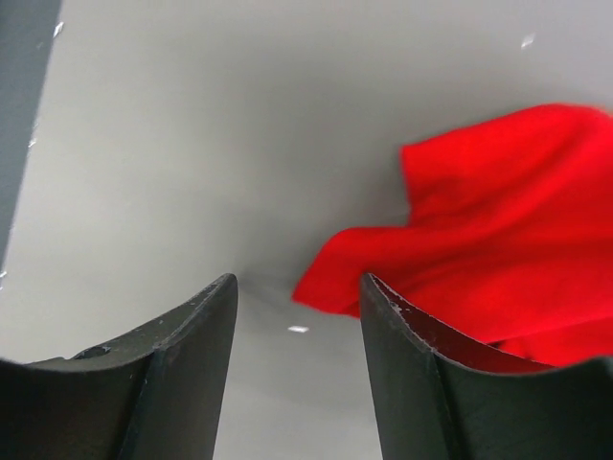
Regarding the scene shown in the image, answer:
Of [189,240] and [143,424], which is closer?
[143,424]

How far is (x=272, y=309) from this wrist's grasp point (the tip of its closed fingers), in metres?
0.021

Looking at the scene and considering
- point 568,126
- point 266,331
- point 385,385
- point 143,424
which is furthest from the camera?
point 266,331

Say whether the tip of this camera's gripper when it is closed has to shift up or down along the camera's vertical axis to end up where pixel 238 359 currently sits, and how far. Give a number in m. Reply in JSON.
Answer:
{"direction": "down", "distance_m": 0.037}

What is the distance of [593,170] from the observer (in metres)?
0.132

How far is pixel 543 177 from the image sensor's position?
13.3cm

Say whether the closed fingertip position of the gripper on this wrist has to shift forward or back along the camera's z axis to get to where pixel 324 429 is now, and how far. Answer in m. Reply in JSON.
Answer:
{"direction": "forward", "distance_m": 0.043}

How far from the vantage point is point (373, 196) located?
0.484 feet

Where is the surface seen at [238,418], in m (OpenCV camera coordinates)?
(-0.033, 0.091, 0.183)

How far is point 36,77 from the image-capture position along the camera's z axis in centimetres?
12.1

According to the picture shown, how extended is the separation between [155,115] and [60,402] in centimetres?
10.5

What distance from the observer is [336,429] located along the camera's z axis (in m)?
0.193

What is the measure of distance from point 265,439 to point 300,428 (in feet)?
0.061

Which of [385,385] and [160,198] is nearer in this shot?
[385,385]

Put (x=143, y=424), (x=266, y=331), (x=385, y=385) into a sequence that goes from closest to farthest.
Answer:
(x=143, y=424), (x=385, y=385), (x=266, y=331)

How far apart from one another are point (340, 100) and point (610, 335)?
144mm

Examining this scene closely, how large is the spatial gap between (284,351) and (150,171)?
96 mm

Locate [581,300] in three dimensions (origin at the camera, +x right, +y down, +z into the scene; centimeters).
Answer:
(10.3, 2.5, 13.9)

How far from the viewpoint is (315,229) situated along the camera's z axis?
0.150 m

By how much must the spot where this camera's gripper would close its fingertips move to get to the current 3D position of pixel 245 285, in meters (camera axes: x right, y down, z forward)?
(-0.022, 0.001, 0.007)

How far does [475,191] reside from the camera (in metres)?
0.138

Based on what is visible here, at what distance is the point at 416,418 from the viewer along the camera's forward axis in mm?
79

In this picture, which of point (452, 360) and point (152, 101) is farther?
point (152, 101)

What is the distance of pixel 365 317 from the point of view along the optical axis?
13.9cm

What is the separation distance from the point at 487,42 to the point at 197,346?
0.136 m

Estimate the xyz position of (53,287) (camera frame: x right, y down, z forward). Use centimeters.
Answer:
(-10.1, 2.1, 14.8)

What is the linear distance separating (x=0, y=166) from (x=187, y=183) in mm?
65
